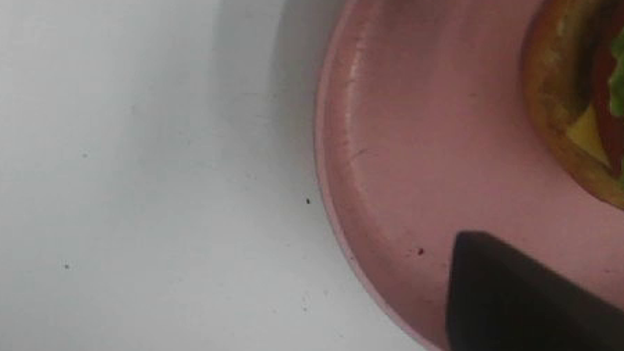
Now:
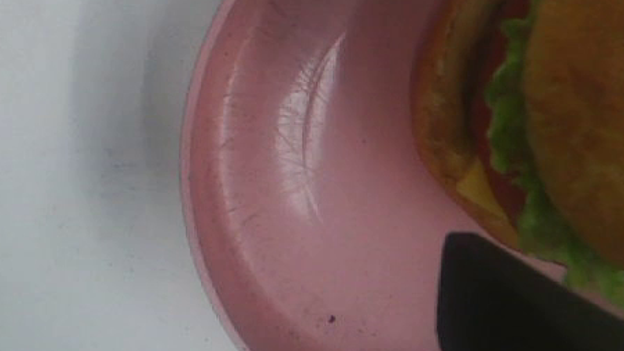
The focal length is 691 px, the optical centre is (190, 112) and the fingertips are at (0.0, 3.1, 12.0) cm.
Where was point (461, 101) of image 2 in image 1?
[577, 60]
